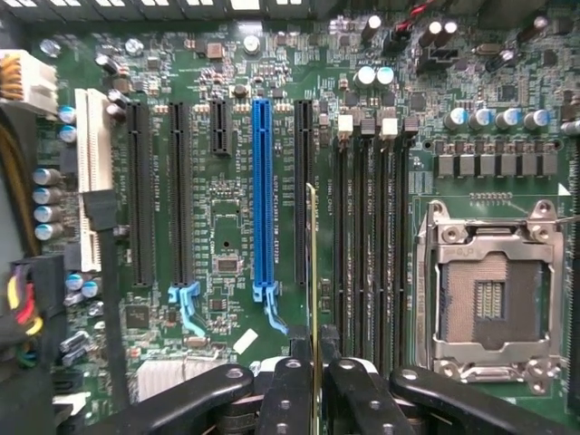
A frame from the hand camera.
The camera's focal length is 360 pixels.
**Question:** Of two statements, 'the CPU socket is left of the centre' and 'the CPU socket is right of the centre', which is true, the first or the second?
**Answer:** the second

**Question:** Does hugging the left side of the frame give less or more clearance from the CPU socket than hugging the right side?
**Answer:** more

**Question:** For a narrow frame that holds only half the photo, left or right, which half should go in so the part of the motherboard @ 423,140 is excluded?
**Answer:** left

